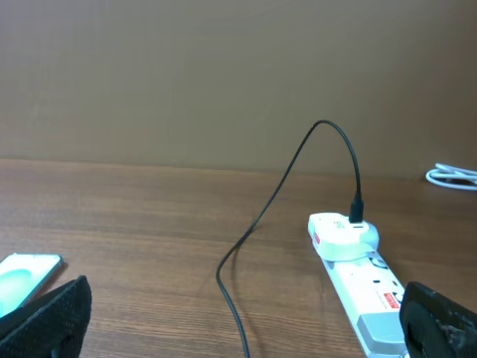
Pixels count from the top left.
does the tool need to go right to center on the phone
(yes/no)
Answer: No
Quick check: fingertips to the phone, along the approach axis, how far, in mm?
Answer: About 200 mm.
